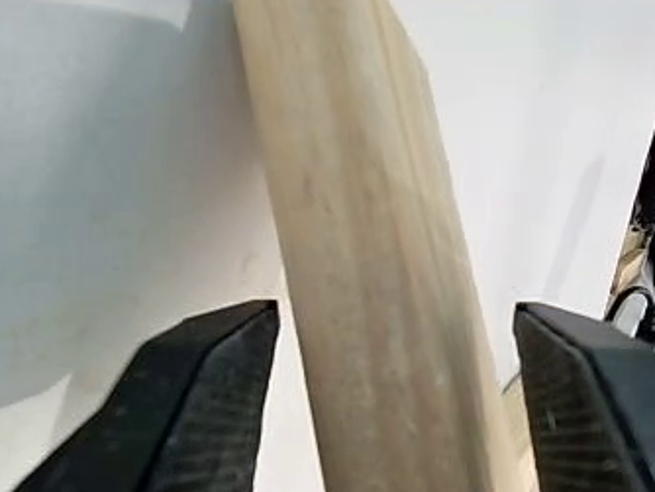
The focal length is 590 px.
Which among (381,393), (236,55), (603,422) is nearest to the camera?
(603,422)

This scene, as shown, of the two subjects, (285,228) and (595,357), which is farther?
(285,228)

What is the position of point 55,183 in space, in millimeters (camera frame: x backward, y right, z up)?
(-88, -37, 8)

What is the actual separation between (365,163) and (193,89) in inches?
1.30

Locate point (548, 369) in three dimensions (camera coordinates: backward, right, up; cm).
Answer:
(-8.2, 3.2, -1.8)

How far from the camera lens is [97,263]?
3.75 inches

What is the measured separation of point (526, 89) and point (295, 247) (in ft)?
0.496

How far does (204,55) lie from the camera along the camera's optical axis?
0.102 metres

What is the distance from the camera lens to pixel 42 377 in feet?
0.303

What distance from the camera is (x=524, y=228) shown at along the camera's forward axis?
246mm

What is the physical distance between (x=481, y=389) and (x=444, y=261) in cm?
2.1

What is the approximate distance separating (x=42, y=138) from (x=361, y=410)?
5.6cm

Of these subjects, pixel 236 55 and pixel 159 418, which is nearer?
pixel 159 418

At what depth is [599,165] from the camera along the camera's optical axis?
321 mm

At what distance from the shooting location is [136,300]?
0.102 meters

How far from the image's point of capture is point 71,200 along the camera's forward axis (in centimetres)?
9.0

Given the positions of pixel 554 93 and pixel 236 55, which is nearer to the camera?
pixel 236 55

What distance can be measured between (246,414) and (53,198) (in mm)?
40

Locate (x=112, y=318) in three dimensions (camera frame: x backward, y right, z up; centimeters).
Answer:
(-10.0, -3.4, -1.2)

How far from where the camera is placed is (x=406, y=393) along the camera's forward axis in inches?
3.25

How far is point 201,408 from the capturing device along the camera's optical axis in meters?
0.070

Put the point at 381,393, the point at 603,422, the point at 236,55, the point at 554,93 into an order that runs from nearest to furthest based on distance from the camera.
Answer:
the point at 603,422, the point at 381,393, the point at 236,55, the point at 554,93
